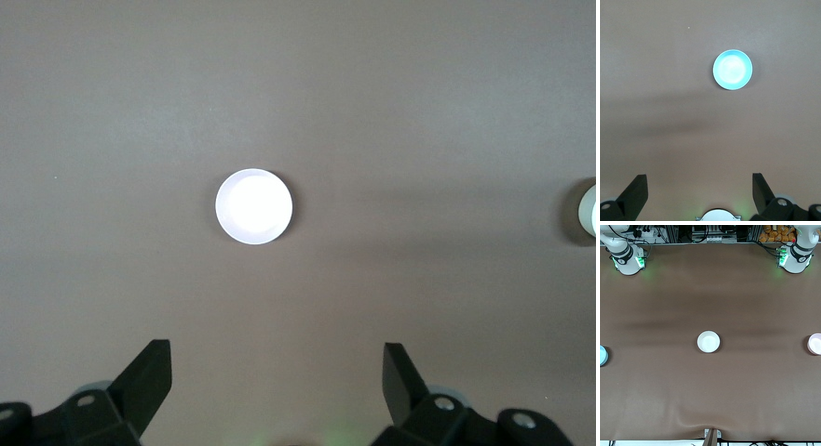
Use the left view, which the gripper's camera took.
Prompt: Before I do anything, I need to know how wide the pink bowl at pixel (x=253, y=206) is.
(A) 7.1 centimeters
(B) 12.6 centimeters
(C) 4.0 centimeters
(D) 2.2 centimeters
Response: (B) 12.6 centimeters

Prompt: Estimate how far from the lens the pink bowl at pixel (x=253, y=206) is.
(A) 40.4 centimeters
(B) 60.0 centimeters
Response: (B) 60.0 centimeters

